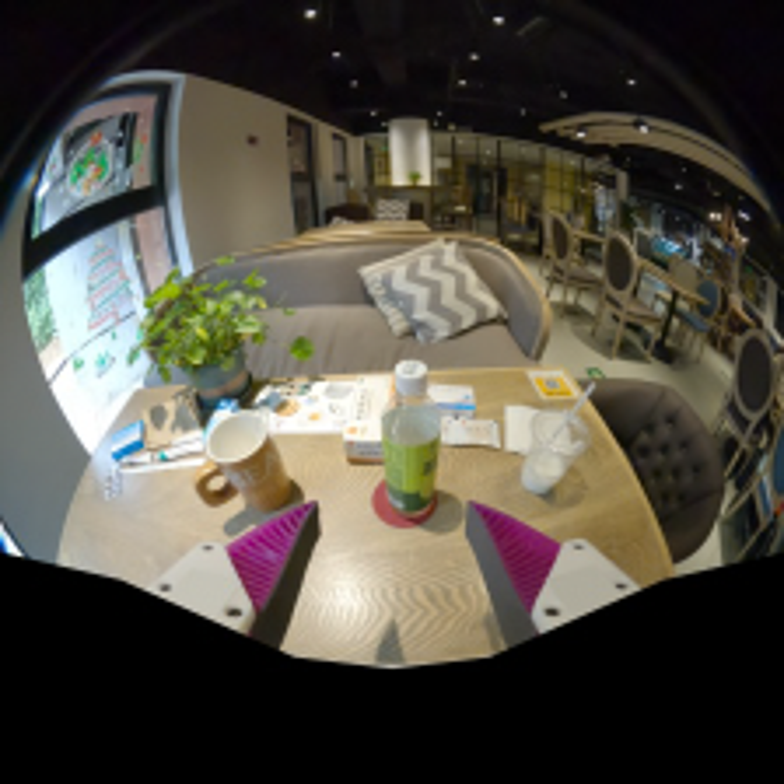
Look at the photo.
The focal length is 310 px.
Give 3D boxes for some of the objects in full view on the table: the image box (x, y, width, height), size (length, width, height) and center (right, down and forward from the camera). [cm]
1. clear cup with straw: [522, 385, 73, 109], [9.5, 8.1, 11.5], [22.9, 8.2, 39.3] cm
2. brown ceramic mug: [196, 410, 94, 101], [12.5, 8.9, 12.7], [-20.5, 10.7, 37.4] cm

